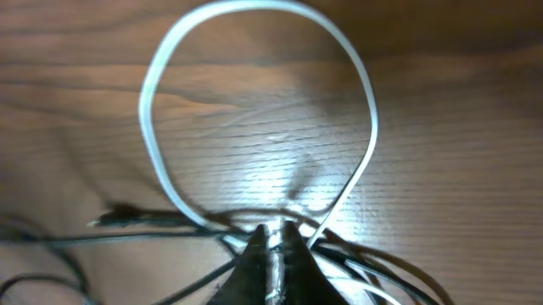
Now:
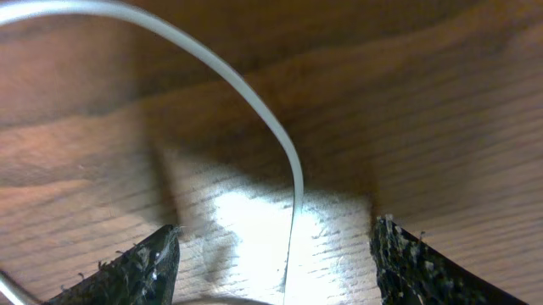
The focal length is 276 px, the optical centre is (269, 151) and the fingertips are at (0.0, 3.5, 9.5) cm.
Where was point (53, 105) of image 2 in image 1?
[236, 55]
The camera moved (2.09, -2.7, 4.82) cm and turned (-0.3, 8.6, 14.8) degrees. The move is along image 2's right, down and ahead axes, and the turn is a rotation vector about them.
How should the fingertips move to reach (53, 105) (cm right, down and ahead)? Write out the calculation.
Same point in image 1: (236, 55)
Lens distortion: small
With the camera's turn undone = (236, 55) rotated by (0.3, -8.6, -14.8) degrees = (168, 67)
Parallax in x = 168 - 53 = 115 px
Pixels from centre = 168 - 269 = -101 px
Depth = (focal length * move right - pixels from centre * move ahead) / parallax = (276 * 2.09 - (-101) * 4.82) / 115 = (576.84 - (-486.82)) / 115 = 1063.66 / 115 = 9.2 cm
Right of the camera = (x - centre x) * depth / focal length = (53 - 269) * 9.2 / 276 = -7.2 cm
Down from the camera = (y - centre y) * depth / focal length = (105 - 151) * 9.2 / 276 = -1.5 cm
Offset = (right, down, depth) - fingertips = (-7.2, -1.5, 9.2) - (0.0, 3.5, 9.5) = (-7.2, -5.0, -0.3) cm
Between the fingers? no
